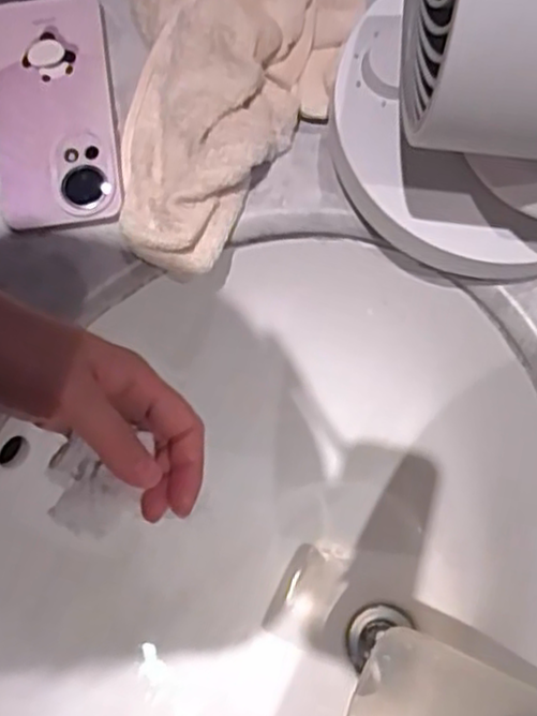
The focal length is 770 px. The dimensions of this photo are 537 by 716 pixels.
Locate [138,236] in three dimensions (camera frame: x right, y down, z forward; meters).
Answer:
(-0.081, -0.076, 0.478)

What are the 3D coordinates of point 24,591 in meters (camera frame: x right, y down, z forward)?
(-0.169, 0.160, 0.538)

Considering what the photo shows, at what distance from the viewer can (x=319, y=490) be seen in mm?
609

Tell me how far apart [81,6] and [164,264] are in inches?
7.35

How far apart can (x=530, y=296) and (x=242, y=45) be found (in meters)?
0.24

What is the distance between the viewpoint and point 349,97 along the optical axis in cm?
47.2

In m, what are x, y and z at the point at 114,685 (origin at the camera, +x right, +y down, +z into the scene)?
(-0.112, 0.236, 0.564)

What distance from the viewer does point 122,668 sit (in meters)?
0.57

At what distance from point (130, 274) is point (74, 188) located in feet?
0.21

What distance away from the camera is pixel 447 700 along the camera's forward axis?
387 millimetres

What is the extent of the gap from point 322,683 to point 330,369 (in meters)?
0.24

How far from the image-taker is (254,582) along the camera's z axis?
0.60 m

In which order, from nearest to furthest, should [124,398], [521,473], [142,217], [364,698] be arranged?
[124,398] → [364,698] → [142,217] → [521,473]

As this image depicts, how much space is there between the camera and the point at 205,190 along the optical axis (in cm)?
46.8

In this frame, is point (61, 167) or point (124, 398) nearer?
point (124, 398)

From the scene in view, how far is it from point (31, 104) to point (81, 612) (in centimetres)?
35.6

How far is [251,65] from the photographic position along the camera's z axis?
0.47 meters

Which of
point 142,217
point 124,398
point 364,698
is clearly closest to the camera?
point 124,398

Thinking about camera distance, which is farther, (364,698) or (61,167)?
(61,167)

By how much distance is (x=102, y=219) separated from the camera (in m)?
0.49

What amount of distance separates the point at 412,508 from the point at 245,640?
0.530 ft

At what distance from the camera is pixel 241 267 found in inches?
21.48
